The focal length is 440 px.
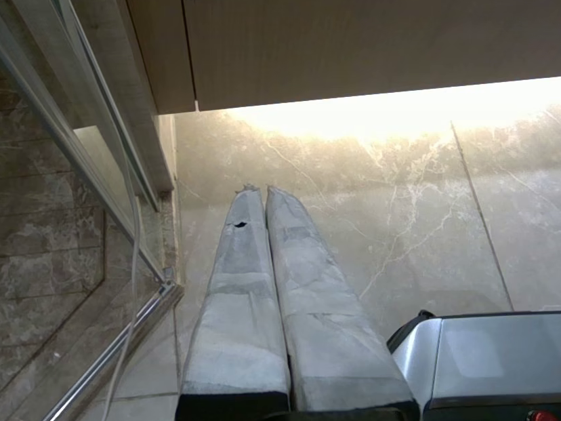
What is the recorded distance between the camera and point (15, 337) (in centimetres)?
58.2

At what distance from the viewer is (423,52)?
59.7 cm

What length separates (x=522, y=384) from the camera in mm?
501

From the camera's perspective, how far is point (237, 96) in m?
0.601

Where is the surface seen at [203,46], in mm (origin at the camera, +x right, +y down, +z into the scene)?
(-93, -191, 504)

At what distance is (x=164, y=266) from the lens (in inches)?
26.57

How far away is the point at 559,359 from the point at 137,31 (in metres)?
0.582

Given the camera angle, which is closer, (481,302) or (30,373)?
(30,373)

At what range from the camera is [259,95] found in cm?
60.7

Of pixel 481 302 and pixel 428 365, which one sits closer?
pixel 428 365

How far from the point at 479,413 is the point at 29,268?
2.082ft

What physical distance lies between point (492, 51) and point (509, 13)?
67 millimetres

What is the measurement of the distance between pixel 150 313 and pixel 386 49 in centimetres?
49.5

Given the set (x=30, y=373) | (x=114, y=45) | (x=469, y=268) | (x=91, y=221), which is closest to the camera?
(x=114, y=45)

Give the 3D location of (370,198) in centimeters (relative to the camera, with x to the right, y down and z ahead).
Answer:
(15.6, -1.9, 81.6)

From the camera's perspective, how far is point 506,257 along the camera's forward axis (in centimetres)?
79.8

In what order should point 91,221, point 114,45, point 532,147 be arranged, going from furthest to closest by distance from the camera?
1. point 532,147
2. point 91,221
3. point 114,45

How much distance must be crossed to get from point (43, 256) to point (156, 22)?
0.411 meters

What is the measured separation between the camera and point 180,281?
67.9 cm

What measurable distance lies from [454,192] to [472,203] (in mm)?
37

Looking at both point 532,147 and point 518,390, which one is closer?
point 518,390

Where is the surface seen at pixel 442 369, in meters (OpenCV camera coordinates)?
(0.174, 0.175, 0.497)

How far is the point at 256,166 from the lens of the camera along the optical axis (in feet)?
2.660
